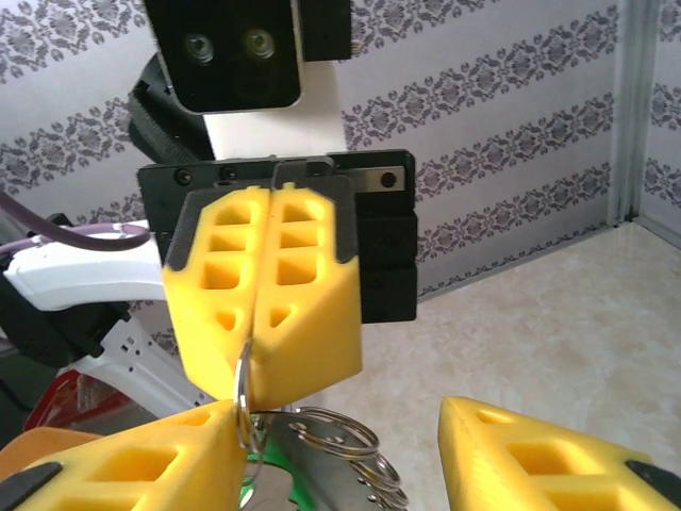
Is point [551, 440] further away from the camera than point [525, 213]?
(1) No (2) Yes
1
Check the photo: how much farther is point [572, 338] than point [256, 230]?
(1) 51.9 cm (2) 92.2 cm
1
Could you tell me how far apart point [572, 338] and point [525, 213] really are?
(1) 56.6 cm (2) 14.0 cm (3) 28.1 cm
3
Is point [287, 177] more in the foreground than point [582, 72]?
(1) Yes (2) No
1
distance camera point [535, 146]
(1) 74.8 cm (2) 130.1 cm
1
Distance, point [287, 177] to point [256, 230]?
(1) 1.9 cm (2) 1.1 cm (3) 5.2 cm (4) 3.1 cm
4
